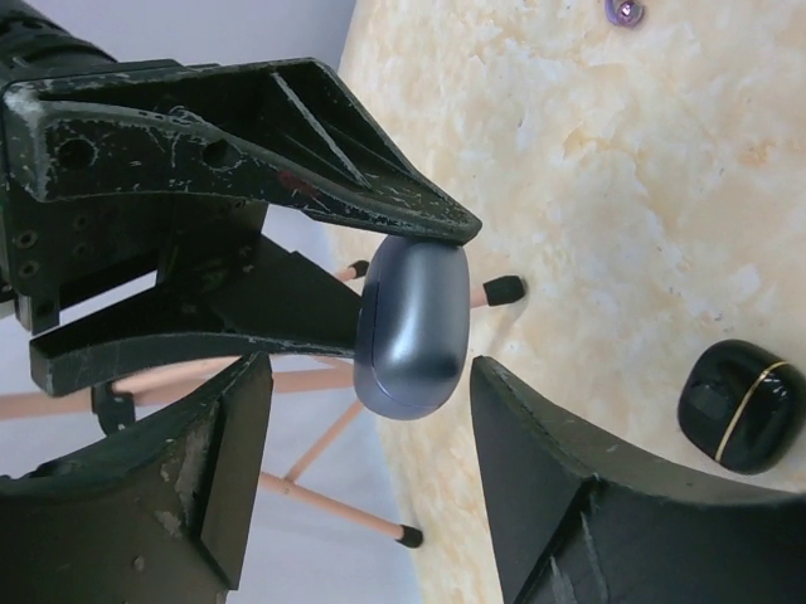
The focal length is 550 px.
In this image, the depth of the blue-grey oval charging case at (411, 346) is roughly 15 cm.
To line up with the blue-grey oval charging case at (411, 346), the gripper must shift right.
